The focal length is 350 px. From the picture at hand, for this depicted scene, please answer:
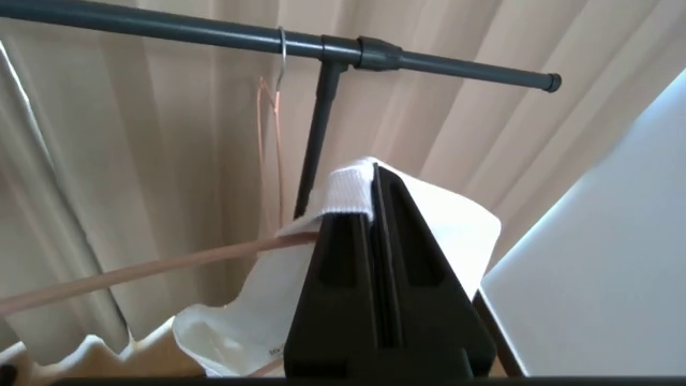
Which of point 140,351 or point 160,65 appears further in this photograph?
point 140,351

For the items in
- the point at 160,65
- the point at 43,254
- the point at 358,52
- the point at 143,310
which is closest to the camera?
the point at 358,52

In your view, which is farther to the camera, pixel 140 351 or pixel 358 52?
pixel 140 351

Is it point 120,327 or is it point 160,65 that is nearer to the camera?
point 160,65

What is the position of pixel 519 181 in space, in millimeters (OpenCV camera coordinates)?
(598, -38, 1139)

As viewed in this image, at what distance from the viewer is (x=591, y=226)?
1.192 m

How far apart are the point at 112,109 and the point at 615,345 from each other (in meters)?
1.573

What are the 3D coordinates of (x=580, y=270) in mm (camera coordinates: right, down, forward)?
(872, 280, 1231)

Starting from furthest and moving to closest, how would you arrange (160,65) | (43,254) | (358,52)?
(43,254) → (160,65) → (358,52)

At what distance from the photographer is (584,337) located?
4.009ft

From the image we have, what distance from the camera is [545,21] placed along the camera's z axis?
0.728m

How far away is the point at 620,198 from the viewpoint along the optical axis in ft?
3.635

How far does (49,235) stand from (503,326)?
167.8 centimetres

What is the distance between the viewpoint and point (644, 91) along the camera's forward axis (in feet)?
3.187

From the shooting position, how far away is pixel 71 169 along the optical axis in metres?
0.680

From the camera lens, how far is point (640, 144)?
1.053 m

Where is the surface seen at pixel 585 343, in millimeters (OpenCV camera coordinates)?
(890, 542, 1224)

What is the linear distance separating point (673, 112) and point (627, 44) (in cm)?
32.1

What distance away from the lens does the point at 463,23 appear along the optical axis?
2.257ft

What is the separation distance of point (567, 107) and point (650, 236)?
49.3 cm

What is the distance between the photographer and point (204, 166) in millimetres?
776

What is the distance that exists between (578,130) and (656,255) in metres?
0.444

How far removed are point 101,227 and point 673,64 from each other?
1542 millimetres
